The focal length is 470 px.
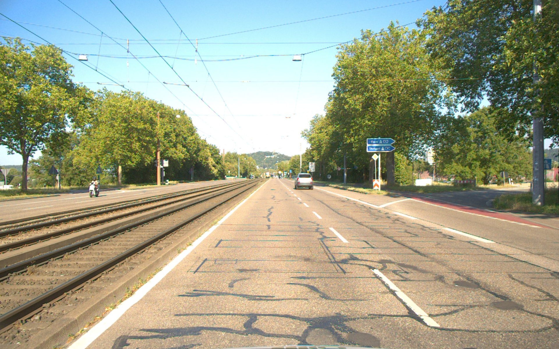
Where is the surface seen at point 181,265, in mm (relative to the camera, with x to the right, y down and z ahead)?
(-1728, 1517, 7942)

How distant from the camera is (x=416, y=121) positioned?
5346 cm

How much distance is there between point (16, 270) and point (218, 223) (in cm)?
721

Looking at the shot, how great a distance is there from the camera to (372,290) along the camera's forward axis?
634cm

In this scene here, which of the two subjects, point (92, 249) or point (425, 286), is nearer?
point (425, 286)

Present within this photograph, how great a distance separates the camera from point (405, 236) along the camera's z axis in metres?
11.9

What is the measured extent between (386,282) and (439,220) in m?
10.6

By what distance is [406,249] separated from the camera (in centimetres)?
976

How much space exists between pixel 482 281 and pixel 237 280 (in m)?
3.59

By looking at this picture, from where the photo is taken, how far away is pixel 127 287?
597cm

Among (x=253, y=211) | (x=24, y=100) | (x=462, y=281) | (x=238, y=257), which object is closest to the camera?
(x=462, y=281)

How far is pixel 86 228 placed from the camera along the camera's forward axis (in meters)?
14.8

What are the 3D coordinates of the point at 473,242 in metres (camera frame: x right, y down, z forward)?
(4.47, 1.59, 11.10)

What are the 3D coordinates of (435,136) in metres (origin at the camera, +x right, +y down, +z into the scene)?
(16.24, -3.56, 50.50)

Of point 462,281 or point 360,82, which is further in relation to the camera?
point 360,82

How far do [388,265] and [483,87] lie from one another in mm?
27144

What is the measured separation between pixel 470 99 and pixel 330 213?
23.1m

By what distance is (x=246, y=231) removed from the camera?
12691 mm

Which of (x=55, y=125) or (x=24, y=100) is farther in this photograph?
(x=55, y=125)

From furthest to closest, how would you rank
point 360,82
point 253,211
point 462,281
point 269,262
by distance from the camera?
point 360,82, point 253,211, point 269,262, point 462,281

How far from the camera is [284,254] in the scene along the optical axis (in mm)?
9044

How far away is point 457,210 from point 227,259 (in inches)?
628

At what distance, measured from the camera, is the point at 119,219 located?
58.6 feet
